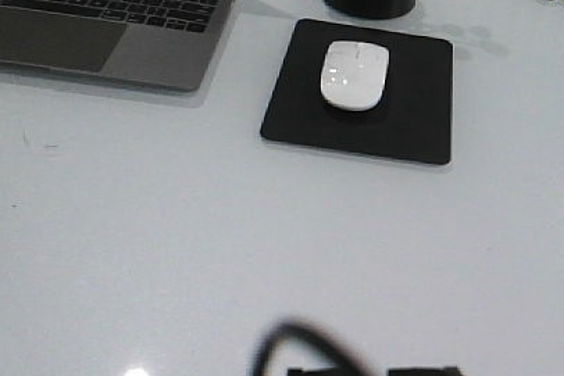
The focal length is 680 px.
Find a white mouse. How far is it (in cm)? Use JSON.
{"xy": [356, 65], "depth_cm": 62.4}
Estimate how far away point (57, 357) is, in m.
0.410
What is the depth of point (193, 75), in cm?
61.1
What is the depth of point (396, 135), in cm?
59.5
